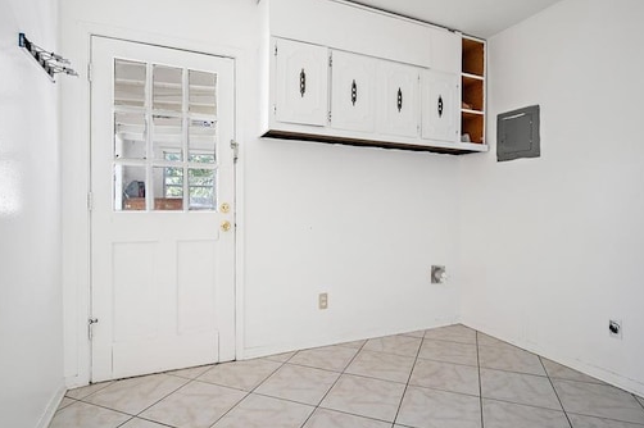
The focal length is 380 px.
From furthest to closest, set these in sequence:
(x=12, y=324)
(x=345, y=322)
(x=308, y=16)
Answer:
(x=345, y=322) > (x=308, y=16) > (x=12, y=324)

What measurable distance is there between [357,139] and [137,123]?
56.1 inches

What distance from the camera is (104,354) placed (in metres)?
2.31

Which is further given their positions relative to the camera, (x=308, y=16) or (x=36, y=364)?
(x=308, y=16)

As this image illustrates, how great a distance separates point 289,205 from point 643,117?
224cm

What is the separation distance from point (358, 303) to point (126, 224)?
176cm

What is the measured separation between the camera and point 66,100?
220 centimetres

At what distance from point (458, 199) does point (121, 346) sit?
2.84 meters

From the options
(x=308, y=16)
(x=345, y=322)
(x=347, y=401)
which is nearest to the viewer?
(x=347, y=401)

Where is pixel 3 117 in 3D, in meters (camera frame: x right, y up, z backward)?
(-1.13, 0.34, -1.36)

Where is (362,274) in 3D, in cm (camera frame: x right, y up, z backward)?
(33, -49, -302)

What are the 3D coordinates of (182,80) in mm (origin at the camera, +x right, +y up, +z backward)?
(-899, 869, -2452)

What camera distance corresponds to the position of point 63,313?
7.25 feet

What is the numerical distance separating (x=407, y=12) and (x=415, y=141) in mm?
950

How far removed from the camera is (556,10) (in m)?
2.59

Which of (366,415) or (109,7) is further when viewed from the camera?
(109,7)

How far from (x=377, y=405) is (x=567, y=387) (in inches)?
46.0

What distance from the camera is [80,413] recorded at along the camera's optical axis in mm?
1961

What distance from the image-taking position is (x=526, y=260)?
2.81 meters

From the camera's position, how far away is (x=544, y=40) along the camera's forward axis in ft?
8.79

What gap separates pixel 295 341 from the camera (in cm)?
280

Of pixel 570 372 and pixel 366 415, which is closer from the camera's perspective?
pixel 366 415

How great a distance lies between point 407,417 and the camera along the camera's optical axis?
1.89 meters
